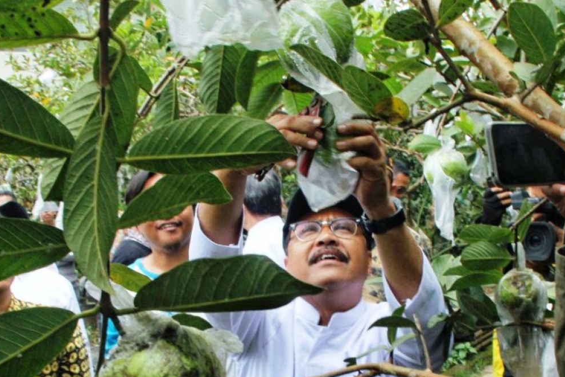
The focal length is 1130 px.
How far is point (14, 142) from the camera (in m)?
1.173
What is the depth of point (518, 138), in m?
1.637
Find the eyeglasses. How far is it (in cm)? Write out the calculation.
Location: (317, 226)
Opposite edges: (290, 229), (360, 223)
Span in pixels = √((360 - 290)² + (229 - 223)²) = 70 px
Real span ≈ 14.4 cm
Depth = focal length × real span / span in pixels = 1130 × 14.4 / 70 = 232.5 cm
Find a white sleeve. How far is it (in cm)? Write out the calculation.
Location: (232, 318)
Opposite edges: (196, 211), (249, 345)
Span in pixels = √((249 - 196)² + (345 - 211)²) = 144 px
Real span ≈ 27.4 cm
Depth = focal length × real span / span in pixels = 1130 × 27.4 / 144 = 215.0 cm
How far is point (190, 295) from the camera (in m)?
1.169
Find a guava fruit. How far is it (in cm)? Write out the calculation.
Location: (521, 295)
Opposite edges: (507, 273), (536, 320)
Span in pixels = √((536 - 507)² + (320 - 273)²) = 55 px
Real span ≈ 8.9 cm
Depth = focal length × real span / span in pixels = 1130 × 8.9 / 55 = 182.9 cm
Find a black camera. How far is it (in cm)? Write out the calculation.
Location: (537, 229)
Opposite edges: (526, 191), (545, 261)
Span in pixels = √((545 - 526)² + (261 - 191)²) = 73 px
Real span ≈ 13.5 cm
Depth = focal length × real span / span in pixels = 1130 × 13.5 / 73 = 209.0 cm
